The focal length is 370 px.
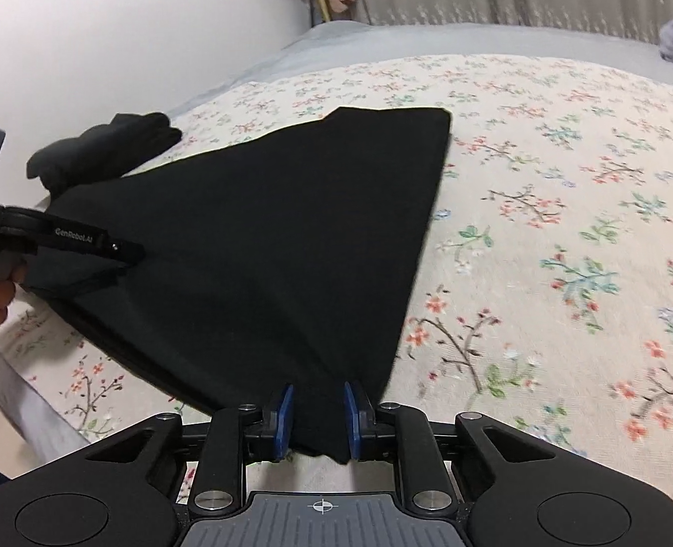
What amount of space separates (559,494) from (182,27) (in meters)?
1.913

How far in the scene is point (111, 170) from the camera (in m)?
0.478

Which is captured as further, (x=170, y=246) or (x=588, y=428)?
(x=170, y=246)

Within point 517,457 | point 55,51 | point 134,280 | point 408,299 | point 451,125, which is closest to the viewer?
point 517,457

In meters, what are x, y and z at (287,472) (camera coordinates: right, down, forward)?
(-0.018, 0.073, 0.122)

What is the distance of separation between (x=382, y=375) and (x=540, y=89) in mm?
388

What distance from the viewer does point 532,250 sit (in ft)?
0.533

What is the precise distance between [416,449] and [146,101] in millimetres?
1660

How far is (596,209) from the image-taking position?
0.175 m

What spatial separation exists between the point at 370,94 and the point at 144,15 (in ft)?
4.782

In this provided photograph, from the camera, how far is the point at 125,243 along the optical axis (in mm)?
237

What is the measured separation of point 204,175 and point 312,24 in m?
2.365

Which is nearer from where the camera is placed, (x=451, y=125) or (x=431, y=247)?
(x=431, y=247)

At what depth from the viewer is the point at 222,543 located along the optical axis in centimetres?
4.1

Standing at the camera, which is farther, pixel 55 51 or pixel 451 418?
pixel 55 51

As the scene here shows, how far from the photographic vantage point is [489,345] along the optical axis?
5.35 inches

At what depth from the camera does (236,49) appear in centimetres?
163.1

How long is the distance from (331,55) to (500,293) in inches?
31.75

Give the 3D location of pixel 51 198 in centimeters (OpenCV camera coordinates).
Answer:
(-44.0, -12.6, 44.3)

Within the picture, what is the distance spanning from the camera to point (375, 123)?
0.301 meters

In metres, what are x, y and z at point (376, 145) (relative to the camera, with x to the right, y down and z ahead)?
(0.031, -0.099, 0.273)

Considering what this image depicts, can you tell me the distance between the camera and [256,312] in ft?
0.604

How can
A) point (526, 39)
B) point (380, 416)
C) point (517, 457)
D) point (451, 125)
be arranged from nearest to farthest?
point (517, 457), point (380, 416), point (451, 125), point (526, 39)
